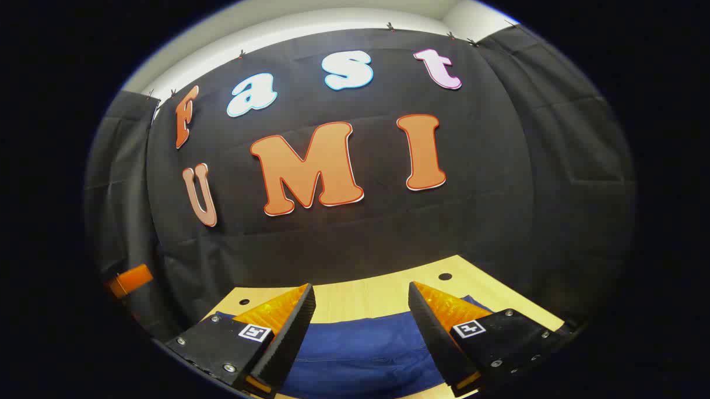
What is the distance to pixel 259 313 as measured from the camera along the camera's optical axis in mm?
83

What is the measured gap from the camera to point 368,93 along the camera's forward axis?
560 millimetres

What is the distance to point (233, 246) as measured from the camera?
0.614m

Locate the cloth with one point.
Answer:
[360, 353]

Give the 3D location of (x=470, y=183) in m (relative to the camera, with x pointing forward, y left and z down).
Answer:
(0.631, -0.450, -0.075)

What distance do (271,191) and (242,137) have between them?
0.255 metres

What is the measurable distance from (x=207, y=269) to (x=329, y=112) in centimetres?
92.1

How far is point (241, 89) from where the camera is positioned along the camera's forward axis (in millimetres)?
518

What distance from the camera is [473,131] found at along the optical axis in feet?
1.975

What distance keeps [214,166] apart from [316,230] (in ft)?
1.616

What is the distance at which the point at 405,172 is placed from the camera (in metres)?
0.605

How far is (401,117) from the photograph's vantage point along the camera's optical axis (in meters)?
0.573

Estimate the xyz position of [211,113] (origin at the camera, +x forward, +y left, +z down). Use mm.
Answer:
(523, 595, -410)

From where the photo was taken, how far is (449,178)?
62.1 cm

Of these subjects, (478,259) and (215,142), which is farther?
(478,259)

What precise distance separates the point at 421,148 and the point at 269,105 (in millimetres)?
564
